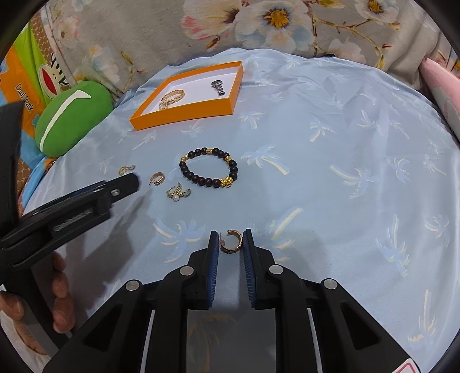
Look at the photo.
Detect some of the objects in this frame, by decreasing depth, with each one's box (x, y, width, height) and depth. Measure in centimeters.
1. gold bracelet: [159, 89, 26, 21], 34.3 cm
2. orange box: [130, 61, 114, 69], 32.0 cm
3. black bead bracelet: [179, 147, 59, 41], 16.6 cm

